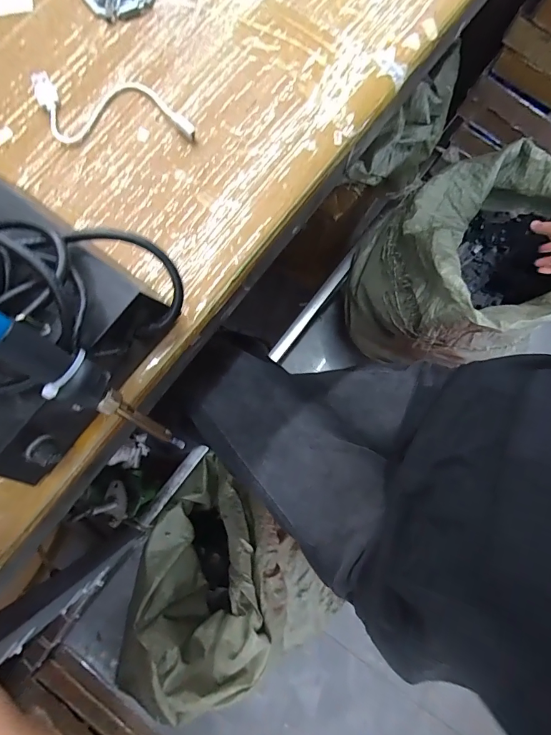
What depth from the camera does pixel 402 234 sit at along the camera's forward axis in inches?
27.61

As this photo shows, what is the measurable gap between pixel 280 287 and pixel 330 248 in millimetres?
165

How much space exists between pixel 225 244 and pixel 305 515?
1.020ft

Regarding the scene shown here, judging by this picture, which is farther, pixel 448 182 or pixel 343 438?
pixel 448 182

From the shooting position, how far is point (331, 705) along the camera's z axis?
0.936m

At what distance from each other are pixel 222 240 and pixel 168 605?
0.773 m

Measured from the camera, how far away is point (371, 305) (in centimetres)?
79.7

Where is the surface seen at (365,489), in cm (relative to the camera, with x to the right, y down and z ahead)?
(10.1, 13.6, 44.2)

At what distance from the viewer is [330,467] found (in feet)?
1.451

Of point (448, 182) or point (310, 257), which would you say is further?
point (310, 257)

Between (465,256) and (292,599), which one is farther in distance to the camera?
(292,599)

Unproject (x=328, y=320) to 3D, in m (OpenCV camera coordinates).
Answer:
(0.147, -0.131, 1.101)

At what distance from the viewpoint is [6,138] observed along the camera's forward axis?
0.283 metres

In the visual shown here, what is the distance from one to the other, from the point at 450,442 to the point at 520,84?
761 mm

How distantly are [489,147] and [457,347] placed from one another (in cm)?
49.9

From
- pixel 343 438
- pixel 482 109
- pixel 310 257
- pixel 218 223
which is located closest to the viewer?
pixel 218 223

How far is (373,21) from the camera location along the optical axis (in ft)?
0.989

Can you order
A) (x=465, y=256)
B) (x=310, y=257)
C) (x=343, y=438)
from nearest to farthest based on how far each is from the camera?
(x=343, y=438) → (x=465, y=256) → (x=310, y=257)

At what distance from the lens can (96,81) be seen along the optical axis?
0.292 metres

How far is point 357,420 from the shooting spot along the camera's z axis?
48.4 centimetres

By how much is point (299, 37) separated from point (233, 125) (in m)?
0.090

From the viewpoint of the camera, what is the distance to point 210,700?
2.115 ft

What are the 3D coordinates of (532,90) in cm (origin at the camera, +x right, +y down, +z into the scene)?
(48.7, -52.4, 74.9)
